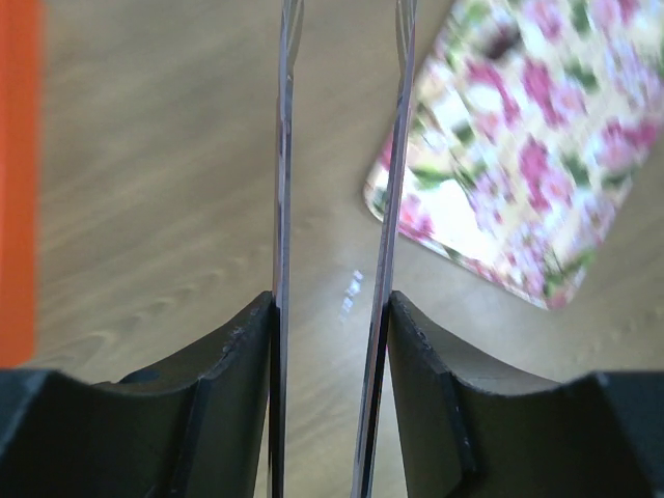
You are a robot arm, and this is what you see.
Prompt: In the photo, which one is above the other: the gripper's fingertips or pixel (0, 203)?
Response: pixel (0, 203)

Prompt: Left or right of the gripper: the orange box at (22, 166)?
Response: left

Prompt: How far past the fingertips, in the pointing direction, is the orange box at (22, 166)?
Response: 0.18 meters

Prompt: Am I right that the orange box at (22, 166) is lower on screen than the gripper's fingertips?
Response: no

